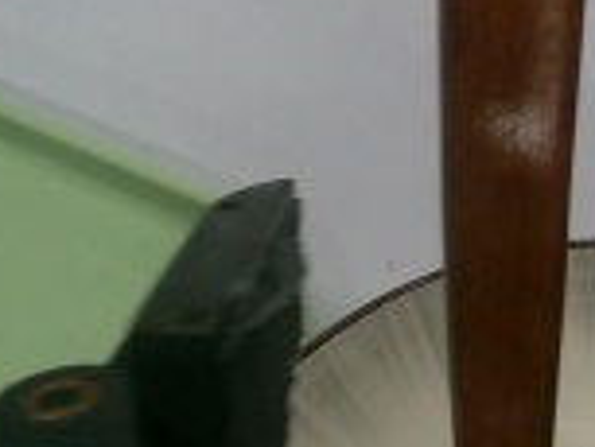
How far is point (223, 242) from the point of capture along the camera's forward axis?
8.8 cm

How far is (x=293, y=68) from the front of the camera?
0.216 meters

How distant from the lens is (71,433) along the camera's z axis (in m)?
0.066

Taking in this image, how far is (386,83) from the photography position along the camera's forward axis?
8.30 inches

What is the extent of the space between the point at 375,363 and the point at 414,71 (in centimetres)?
8.3

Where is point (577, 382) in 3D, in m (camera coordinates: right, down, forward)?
(0.056, 0.032, 0.164)

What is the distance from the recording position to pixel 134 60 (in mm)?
224

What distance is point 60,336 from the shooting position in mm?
196

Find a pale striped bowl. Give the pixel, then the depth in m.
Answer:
(375,394), 0.163 m

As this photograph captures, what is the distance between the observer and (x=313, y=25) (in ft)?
0.723

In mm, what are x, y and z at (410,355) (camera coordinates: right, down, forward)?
(22, 25, 162)

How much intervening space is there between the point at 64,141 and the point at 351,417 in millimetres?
97

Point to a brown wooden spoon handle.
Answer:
(511,219)

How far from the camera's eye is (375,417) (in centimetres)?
16.4
